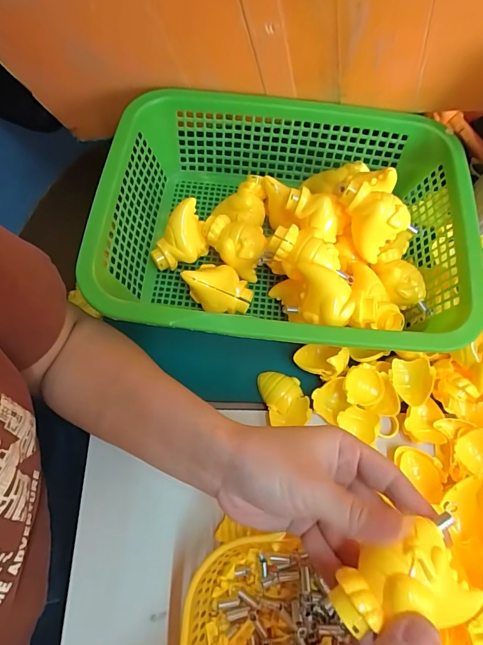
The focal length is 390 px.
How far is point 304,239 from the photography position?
0.354 m

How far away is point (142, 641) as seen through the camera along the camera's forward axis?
0.317 m

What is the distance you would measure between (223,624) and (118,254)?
31.7 centimetres

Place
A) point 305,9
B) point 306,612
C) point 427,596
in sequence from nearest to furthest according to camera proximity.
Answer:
point 427,596 < point 306,612 < point 305,9

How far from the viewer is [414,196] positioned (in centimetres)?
43.7

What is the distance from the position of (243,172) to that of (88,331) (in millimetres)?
267

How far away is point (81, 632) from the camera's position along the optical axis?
12.69 inches

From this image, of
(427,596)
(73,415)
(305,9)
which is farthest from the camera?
(305,9)

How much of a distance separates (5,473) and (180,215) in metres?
0.266

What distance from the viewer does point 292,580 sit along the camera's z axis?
29.3 cm

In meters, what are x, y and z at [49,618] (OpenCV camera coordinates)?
(-0.168, 0.259, 0.346)

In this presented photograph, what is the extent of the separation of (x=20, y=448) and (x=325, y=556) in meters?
0.214

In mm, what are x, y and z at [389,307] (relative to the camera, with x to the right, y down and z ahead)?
(134, -14, 354)

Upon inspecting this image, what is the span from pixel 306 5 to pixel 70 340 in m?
0.393

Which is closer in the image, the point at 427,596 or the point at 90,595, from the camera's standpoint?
the point at 427,596

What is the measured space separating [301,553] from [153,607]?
13.6 centimetres

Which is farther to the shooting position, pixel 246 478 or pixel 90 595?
pixel 90 595

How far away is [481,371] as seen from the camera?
1.123 feet

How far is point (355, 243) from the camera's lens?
15.25 inches

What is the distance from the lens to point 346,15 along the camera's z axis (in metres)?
0.402

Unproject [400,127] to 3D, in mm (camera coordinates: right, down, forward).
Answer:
(168, -206, 407)

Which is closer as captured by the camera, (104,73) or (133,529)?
(133,529)

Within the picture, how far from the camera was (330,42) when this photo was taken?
0.451m
